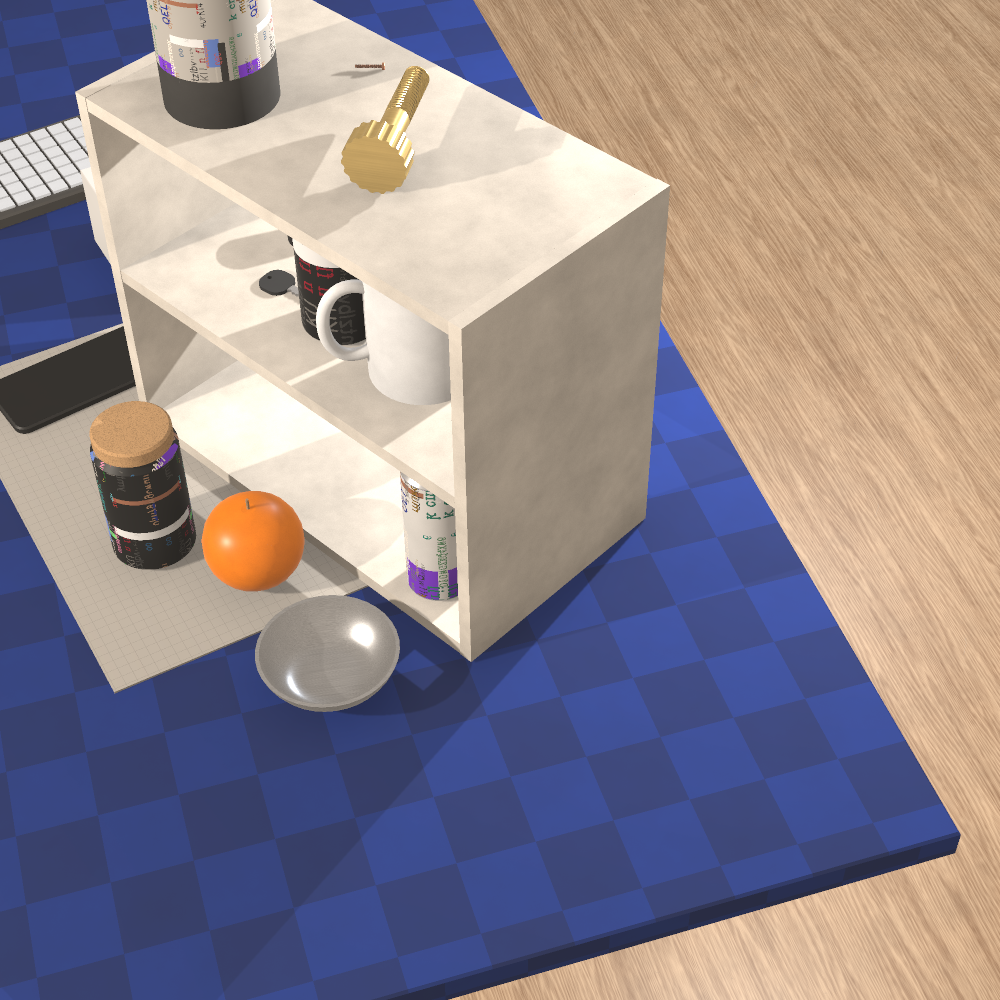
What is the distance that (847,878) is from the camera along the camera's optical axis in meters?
1.289

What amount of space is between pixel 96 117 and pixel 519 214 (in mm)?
357

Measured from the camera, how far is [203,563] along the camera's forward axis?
1.481 metres

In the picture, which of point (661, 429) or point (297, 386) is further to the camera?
point (661, 429)

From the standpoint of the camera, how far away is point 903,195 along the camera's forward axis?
295.1cm

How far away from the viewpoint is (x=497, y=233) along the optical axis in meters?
1.231

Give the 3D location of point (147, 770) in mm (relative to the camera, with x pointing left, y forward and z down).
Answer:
(264, 1338, 202)

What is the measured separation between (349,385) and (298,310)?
0.331ft

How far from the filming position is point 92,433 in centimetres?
139.6

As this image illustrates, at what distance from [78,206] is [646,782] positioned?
2.936 feet

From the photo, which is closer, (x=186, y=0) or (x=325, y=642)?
(x=186, y=0)

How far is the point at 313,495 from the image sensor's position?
1518 millimetres

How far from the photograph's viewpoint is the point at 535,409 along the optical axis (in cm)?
128.4

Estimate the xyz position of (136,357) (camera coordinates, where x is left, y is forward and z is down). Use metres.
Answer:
(0.313, 1.539, -0.123)

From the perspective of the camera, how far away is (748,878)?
1.269 metres

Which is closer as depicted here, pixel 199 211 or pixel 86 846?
pixel 86 846

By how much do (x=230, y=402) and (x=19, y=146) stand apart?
18.66 inches
